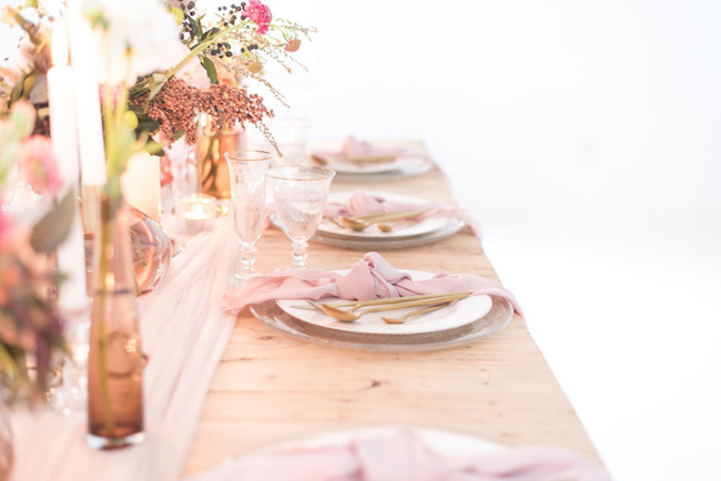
Determine whether the amber glass bud vase near (115, 338) or the tall candle near (65, 165) is larger by longest dimension. Use a full sentence.
In reality, between the amber glass bud vase near (115, 338) and the tall candle near (65, 165), the bigger object is the tall candle.
Which object is longer along its longest side, the white dinner plate near (395, 329) or the clear glass charger plate near (385, 340)? Use a full sentence.
Comparing the white dinner plate near (395, 329) with the clear glass charger plate near (385, 340) by longest dimension, the larger is the clear glass charger plate.
Compute the depth of the amber glass bud vase near (115, 338) in camera coordinates. Round it. Use a full sentence.
The camera is separated from the amber glass bud vase near (115, 338) by 4 feet.
